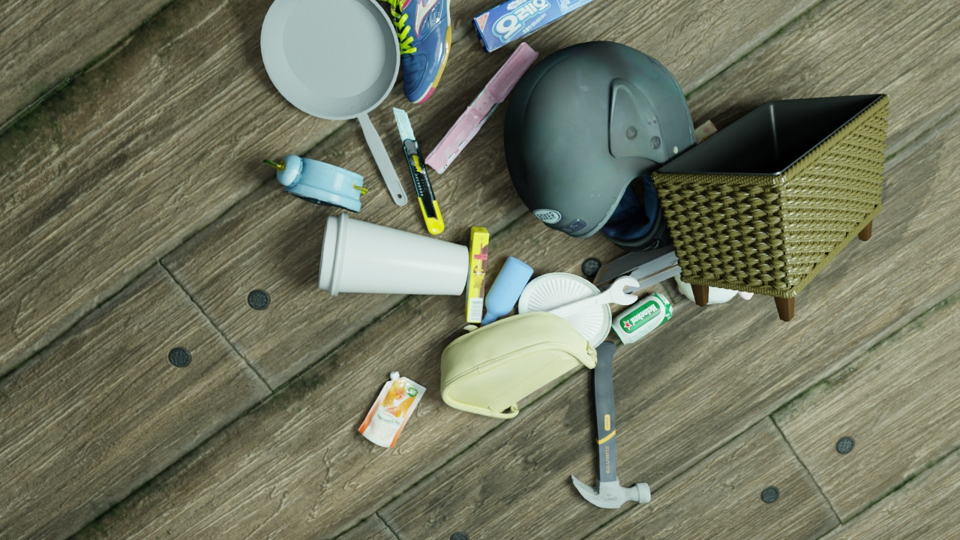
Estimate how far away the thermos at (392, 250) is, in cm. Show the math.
Edges: (321, 251), (468, 270)
True size parallel to the image plane ≈ 23.3 cm
Size in pixels = √((468 - 321)² + (270 - 251)²) = 148 px
Focal length ≈ 690 px
Distance from the camera = focal length · true size / size in pixels = 690 · 23.3 / 148 = 108.6 cm
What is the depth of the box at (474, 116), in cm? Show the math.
Edges: (531, 47), (431, 169)
True size parallel to the image plane ≈ 24.1 cm
Size in pixels = √((531 - 431)² + (169 - 47)²) = 158 px
Distance from the camera = focal length · true size / size in pixels = 690 · 24.1 / 158 = 105.2 cm
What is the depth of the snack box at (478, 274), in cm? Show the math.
Edges: (480, 226), (472, 323)
True size parallel to the image plane ≈ 15.8 cm
Size in pixels = √((480 - 472)² + (323 - 226)²) = 97 px
Distance from the camera = focal length · true size / size in pixels = 690 · 15.8 / 97 = 112.4 cm
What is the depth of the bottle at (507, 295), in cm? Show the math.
Edges: (521, 260), (485, 325)
True size parallel to the image plane ≈ 12.3 cm
Size in pixels = √((521 - 485)² + (325 - 260)²) = 74 px
Distance from the camera = focal length · true size / size in pixels = 690 · 12.3 / 74 = 114.7 cm
